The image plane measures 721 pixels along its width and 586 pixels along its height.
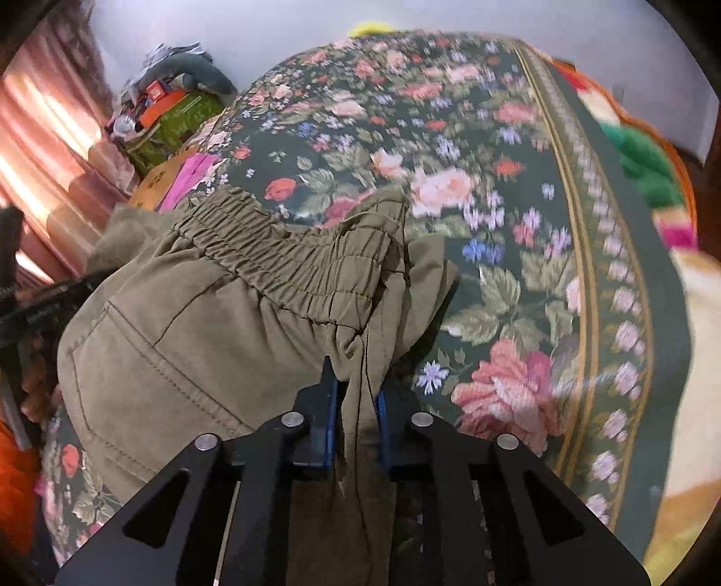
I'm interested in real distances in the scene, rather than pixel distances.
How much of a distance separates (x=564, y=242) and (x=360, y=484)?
0.504 ft

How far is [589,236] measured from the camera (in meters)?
0.110

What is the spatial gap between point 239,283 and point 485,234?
14.6 cm

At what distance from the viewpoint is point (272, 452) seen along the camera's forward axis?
0.062m

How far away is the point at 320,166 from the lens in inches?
8.85

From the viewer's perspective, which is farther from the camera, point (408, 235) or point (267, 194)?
point (267, 194)

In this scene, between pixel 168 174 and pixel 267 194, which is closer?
pixel 267 194

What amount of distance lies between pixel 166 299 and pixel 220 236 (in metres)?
0.050

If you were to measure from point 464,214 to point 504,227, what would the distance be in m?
0.032

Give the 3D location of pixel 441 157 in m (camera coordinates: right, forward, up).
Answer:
(0.078, 0.215, 0.125)

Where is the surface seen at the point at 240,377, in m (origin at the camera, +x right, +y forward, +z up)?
(-0.054, 0.122, -0.038)

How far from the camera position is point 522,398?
95 millimetres

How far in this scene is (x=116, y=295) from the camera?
132mm

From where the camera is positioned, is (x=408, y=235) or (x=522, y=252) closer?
(x=522, y=252)

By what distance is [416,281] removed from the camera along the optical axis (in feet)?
0.432

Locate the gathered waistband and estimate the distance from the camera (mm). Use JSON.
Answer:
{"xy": [280, 257], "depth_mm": 150}

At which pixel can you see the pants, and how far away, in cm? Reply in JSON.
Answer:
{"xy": [189, 343], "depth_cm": 12.3}

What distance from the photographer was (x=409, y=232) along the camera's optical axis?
18.1 centimetres

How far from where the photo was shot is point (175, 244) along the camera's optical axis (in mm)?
155
